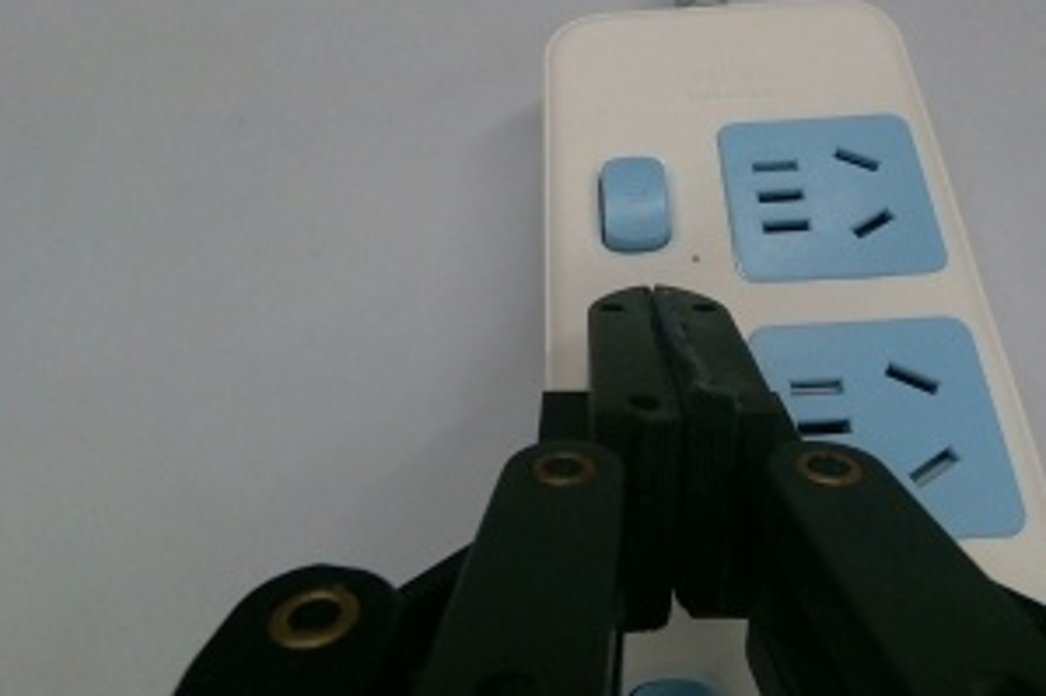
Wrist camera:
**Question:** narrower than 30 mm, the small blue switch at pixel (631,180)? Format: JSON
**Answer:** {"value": true}

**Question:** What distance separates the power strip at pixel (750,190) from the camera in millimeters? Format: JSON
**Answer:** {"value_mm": 131}

